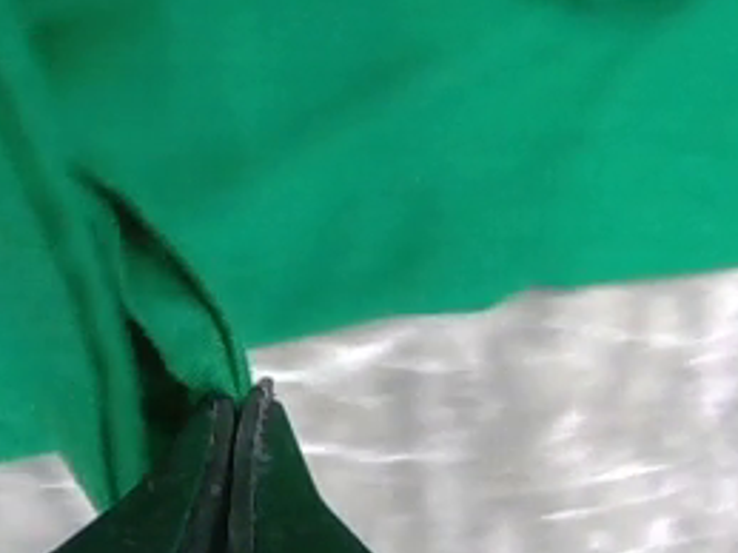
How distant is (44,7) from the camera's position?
0.21 m

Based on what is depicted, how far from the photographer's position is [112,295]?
0.21 meters

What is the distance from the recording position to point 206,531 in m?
0.10

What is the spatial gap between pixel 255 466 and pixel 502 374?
175mm

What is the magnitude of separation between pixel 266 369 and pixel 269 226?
37mm

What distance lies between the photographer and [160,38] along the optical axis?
0.23 metres

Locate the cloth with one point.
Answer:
(29, 178)

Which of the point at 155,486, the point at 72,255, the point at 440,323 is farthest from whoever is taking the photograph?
the point at 440,323

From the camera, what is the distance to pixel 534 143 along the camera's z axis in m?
0.26

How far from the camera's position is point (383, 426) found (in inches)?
10.87

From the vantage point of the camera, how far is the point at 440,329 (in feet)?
0.90

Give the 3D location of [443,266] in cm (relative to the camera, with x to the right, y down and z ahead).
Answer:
(1.7, -0.2, 26.5)

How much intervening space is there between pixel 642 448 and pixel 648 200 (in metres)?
0.07

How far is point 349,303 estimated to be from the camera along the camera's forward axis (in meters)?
0.26

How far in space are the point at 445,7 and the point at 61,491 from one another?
13.8cm

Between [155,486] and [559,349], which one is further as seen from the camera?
[559,349]

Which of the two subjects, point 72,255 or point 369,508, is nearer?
point 72,255

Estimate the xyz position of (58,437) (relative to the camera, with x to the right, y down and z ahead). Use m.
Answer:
(-0.064, 0.033, 0.227)
